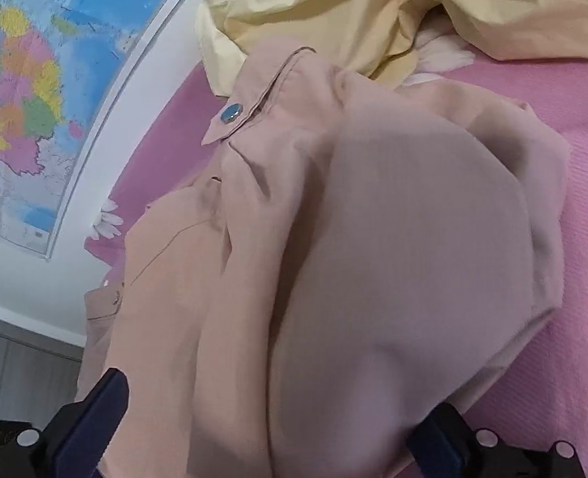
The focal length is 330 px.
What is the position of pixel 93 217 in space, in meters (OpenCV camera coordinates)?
(-0.420, -0.057, 0.597)

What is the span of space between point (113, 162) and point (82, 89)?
15.4 cm

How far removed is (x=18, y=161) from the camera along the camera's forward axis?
1.429 feet

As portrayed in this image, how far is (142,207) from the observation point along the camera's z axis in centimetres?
54.4

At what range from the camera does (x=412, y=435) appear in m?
0.081

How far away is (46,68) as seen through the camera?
0.312 meters

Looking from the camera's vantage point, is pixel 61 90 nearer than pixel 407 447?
No

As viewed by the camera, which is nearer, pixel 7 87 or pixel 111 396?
pixel 111 396

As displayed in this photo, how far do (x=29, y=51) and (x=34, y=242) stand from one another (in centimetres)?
55.9

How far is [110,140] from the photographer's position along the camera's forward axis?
17.56 inches

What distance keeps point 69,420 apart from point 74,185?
0.599 m

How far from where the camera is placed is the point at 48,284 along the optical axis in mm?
846

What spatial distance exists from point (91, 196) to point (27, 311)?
100.1cm

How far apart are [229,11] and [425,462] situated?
0.316m

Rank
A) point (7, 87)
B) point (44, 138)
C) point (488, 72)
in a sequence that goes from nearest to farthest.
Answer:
point (488, 72) → point (7, 87) → point (44, 138)

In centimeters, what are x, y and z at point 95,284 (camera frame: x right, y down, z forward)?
(-59.6, 12.5, 84.3)

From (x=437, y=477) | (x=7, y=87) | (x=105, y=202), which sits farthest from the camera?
(x=105, y=202)

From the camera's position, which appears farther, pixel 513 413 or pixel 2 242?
pixel 2 242

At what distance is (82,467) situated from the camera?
0.056 m

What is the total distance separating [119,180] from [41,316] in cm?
109.8

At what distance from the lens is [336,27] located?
0.169m

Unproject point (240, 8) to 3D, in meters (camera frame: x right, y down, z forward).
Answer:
(-0.036, -0.193, 0.218)

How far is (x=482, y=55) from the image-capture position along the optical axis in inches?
5.52
